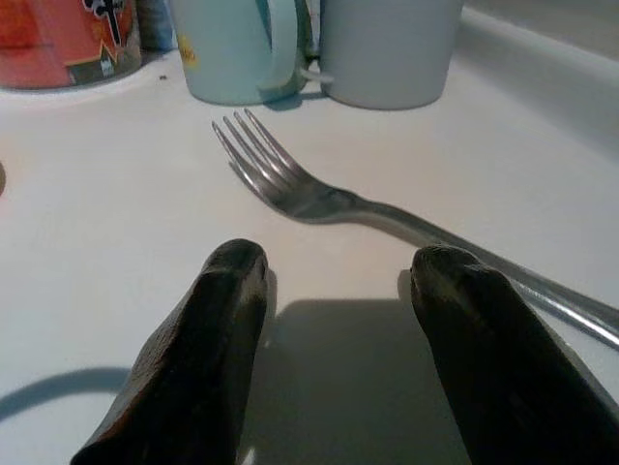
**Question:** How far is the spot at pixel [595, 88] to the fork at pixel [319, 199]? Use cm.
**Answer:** ~14.7 centimetres

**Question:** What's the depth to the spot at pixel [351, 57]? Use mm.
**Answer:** Close to 216 millimetres.

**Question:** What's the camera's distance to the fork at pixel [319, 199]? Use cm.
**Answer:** It's 14.9 centimetres away.

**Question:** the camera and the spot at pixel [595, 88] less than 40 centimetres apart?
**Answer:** yes

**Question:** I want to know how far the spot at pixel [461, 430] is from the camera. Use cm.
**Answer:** Roughly 7.7 centimetres.

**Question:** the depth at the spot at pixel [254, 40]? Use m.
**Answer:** Roughly 0.208 metres.

